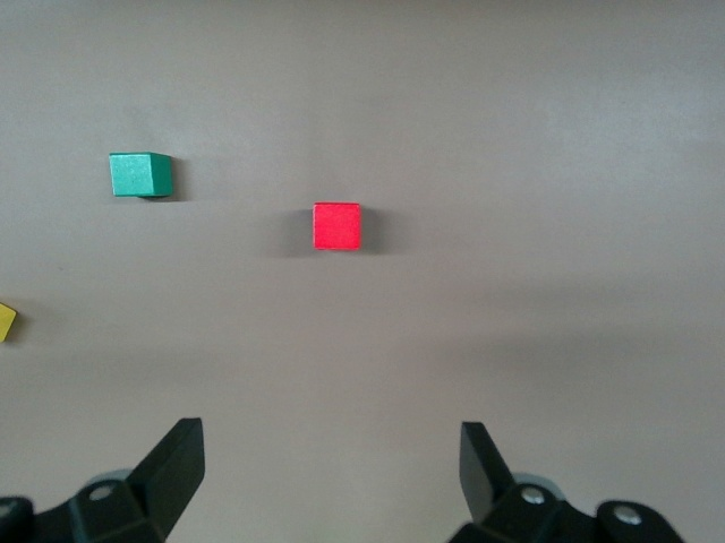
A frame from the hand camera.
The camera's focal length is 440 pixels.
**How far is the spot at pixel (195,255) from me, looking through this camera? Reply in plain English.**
0.573 metres from the camera.

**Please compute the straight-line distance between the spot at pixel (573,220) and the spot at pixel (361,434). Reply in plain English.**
Around 0.407 metres.

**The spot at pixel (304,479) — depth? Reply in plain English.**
Somewhere near 0.628 metres.

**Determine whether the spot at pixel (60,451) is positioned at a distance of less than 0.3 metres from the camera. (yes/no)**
No

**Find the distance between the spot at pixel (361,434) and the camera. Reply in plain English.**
Maybe 0.615 metres.

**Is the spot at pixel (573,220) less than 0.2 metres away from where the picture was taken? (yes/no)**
No

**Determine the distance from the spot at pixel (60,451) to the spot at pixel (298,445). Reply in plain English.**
Approximately 0.343 metres.

